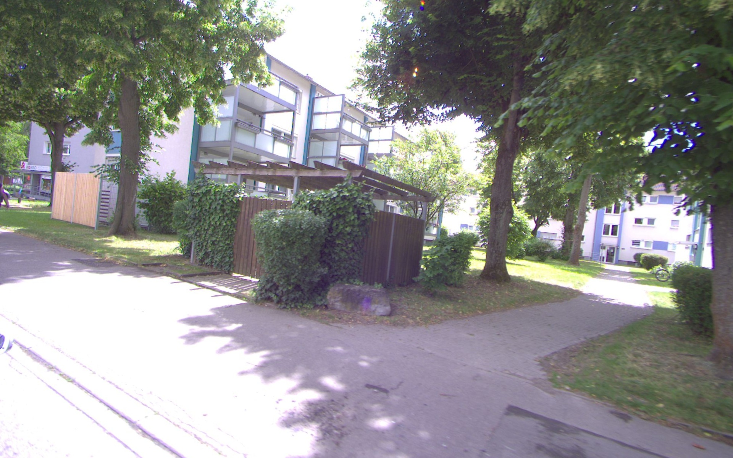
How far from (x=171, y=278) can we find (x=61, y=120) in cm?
2112

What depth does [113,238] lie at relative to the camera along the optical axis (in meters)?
11.5

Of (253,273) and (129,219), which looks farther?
(129,219)

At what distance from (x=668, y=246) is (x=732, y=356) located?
5036cm

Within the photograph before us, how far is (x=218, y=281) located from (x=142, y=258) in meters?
2.91

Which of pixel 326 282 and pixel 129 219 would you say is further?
pixel 129 219

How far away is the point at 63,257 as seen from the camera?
8336 mm

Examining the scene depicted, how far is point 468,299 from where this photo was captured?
26.8 feet

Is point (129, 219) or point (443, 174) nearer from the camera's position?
point (129, 219)

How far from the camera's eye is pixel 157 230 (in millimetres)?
14595

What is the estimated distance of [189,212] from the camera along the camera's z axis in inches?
355

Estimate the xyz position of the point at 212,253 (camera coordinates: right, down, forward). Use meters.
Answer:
(-3.46, 0.31, 8.37)

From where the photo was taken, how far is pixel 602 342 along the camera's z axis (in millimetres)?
6072

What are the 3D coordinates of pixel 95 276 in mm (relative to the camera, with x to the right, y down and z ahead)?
(-5033, 661, 6956)

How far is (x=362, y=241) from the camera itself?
22.8ft

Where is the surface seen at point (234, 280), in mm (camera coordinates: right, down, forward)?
(-2767, 825, 7825)

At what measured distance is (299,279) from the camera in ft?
19.5

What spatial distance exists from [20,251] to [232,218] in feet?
16.0

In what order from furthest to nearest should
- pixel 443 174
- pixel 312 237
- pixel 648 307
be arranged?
pixel 443 174, pixel 648 307, pixel 312 237

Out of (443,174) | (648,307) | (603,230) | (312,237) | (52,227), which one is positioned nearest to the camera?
(312,237)

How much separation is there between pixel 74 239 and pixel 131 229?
5.53 ft

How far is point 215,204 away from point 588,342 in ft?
25.2

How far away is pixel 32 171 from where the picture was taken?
125ft
